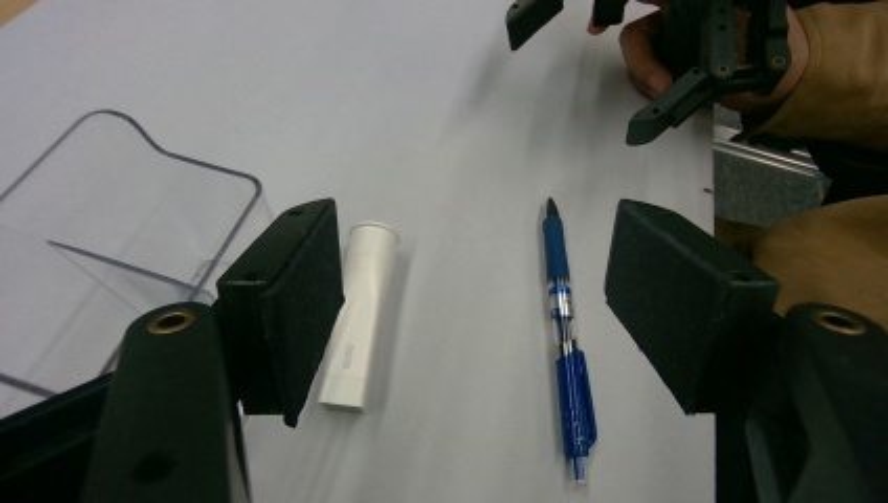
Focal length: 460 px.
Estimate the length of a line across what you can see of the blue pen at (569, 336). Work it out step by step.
Actual span ≈ 13.7 cm
Endpoints: (556, 205), (584, 476)
Span in pixels = √((584 - 556)² + (476 - 205)²) = 272 px
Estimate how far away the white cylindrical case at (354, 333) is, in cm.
21.6
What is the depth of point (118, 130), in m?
0.288
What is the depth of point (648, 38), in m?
0.297
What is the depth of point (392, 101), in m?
0.310
